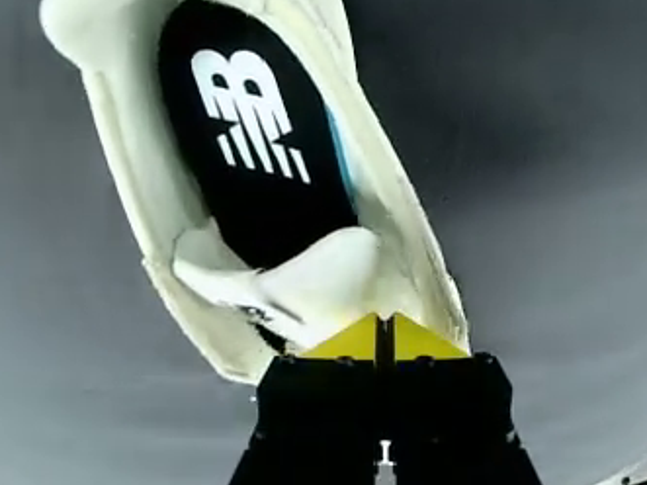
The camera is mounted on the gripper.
Which is the far one, the surface at (595, 130) or the black insole at (251, 124)?

the surface at (595, 130)

Would the surface at (544, 90) be more than 3in from the camera in this shot? (Y/N)

Y

How much greater is the camera distance to the surface at (575, 161) than to the surface at (501, 45)?

1in

Which has the larger distance to the camera, the surface at (210, 139) or the surface at (589, 411)?

the surface at (589, 411)

Estimate how far from the lens the surface at (167, 349) is.

10in

What's the as-the-crow-flies distance from the surface at (544, 90) to the black insole at (251, 124)?

6in

